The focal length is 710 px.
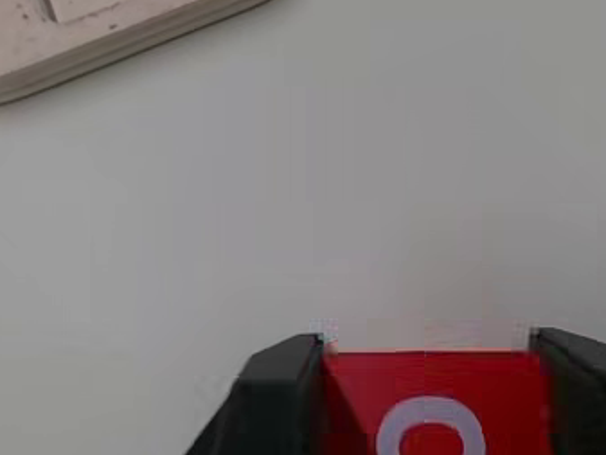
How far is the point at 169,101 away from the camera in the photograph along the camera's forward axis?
0.426 ft

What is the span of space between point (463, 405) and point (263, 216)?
4.8 centimetres

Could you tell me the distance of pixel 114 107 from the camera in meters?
0.131

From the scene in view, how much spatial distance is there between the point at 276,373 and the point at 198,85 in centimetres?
6.6

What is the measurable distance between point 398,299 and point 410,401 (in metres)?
0.025

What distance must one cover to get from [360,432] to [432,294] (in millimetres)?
30

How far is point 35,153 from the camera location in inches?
5.08

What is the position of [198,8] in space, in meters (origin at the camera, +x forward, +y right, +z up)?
(0.131, -0.018, 0.039)

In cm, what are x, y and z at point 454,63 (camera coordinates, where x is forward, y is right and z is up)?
(12.5, 2.6, 2.8)

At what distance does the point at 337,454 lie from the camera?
9.0 centimetres

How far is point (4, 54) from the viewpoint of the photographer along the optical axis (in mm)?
129

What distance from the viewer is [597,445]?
7.1cm

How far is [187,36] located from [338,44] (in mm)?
28

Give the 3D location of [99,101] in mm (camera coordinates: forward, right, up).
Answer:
(131, -36, 22)

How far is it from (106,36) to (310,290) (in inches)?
2.26

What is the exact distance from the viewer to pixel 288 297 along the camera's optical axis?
4.51 inches

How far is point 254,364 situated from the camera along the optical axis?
3.43 inches

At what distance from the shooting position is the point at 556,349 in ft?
0.293
